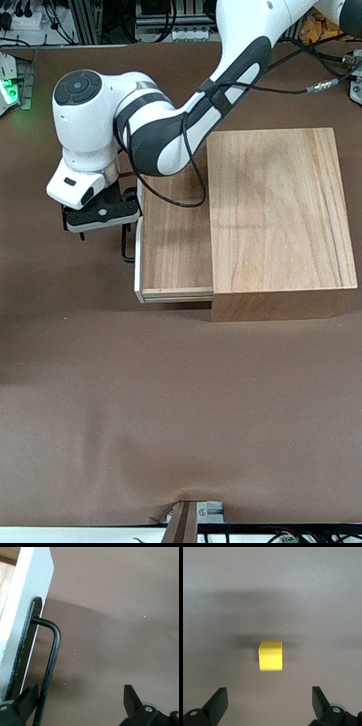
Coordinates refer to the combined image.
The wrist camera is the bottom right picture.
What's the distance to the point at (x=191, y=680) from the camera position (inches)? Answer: About 15.7 inches.
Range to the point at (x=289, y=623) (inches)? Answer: Its depth is about 13.2 inches.
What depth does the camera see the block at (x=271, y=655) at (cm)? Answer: About 30.1 centimetres.
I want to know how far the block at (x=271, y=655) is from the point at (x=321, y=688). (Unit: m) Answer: Around 0.186 metres.
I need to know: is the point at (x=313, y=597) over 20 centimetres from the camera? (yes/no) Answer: yes
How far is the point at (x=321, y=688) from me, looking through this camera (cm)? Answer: Maybe 38.1 centimetres.
